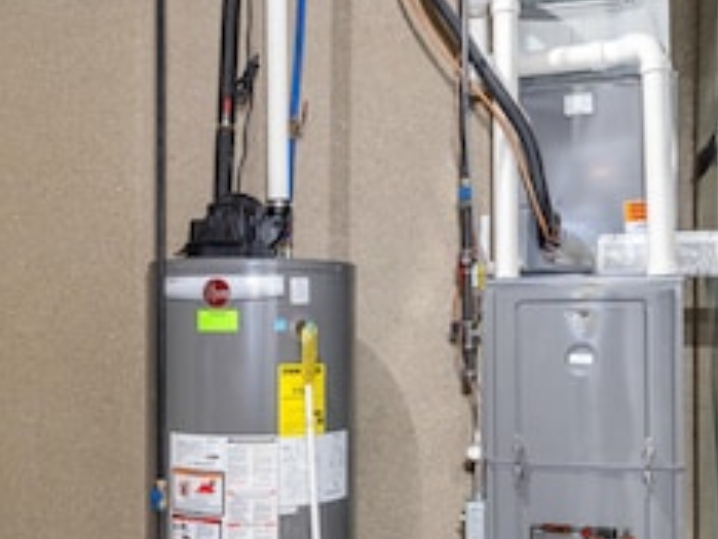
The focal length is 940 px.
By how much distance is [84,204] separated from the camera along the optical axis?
333cm

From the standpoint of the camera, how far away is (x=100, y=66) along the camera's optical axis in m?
3.34

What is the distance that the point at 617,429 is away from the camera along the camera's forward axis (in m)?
2.16

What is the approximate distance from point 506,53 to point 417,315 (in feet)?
3.20

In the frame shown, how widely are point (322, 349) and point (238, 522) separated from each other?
1.60 feet

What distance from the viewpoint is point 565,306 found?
2203 millimetres

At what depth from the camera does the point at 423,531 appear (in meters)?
3.00

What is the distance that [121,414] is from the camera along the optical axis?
3.27m

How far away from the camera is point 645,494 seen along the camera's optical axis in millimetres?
2138

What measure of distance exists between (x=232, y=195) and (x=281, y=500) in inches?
32.1

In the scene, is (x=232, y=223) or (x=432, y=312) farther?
(x=432, y=312)

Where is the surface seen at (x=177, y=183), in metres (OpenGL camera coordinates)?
(-0.63, 0.29, -3.24)

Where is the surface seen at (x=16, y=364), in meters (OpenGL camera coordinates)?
(-1.25, -0.35, -3.38)

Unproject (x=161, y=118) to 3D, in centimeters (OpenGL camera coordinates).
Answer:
(-55, 42, -261)

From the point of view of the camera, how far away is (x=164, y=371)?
2414 mm

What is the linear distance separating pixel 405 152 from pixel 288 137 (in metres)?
0.46

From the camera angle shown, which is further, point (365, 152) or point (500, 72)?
point (365, 152)

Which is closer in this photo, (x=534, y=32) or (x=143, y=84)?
(x=534, y=32)

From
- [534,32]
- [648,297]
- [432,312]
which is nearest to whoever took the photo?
[648,297]

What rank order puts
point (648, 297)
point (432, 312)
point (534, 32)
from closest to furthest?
point (648, 297) → point (534, 32) → point (432, 312)

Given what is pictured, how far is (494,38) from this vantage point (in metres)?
2.38

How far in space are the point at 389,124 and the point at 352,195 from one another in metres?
0.26

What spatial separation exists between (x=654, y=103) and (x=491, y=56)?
42 cm
